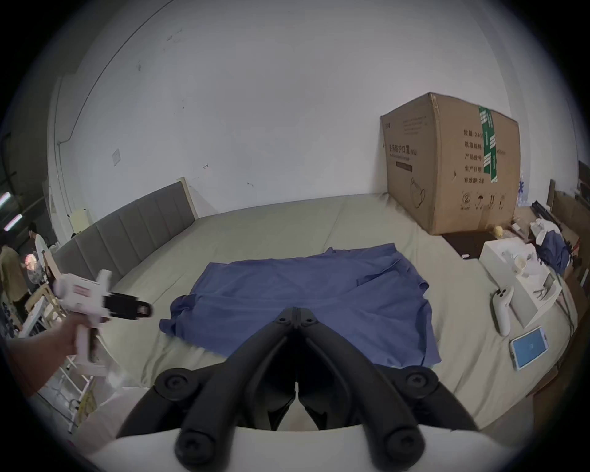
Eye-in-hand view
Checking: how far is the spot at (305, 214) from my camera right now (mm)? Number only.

902

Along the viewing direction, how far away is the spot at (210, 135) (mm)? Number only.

1041

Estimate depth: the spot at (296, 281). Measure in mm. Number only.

454

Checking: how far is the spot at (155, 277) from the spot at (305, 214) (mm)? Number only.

800

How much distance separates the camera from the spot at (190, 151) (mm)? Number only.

1116

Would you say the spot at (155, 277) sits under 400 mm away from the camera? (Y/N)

N

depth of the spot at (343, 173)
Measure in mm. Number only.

1050

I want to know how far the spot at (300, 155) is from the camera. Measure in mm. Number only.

1040

